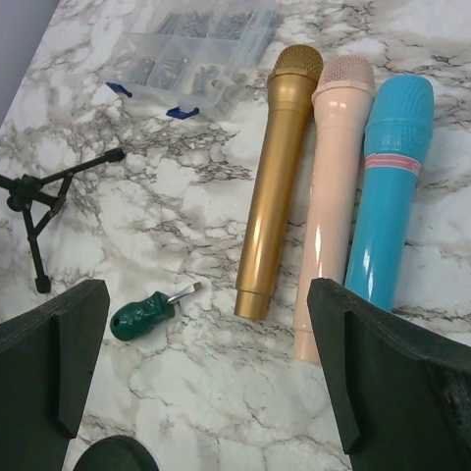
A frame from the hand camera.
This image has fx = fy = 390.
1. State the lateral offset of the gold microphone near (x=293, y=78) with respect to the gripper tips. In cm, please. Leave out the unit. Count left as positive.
-6.6
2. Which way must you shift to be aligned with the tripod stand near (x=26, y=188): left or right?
left
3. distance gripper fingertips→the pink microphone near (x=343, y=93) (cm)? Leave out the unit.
20.8
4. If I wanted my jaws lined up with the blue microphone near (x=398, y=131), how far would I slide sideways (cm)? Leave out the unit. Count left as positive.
-12.5
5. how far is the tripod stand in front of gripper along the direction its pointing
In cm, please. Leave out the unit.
25.6
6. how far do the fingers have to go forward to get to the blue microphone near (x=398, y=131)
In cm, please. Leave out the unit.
13.8
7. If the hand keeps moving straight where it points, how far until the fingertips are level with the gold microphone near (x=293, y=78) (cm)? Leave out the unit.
22.1
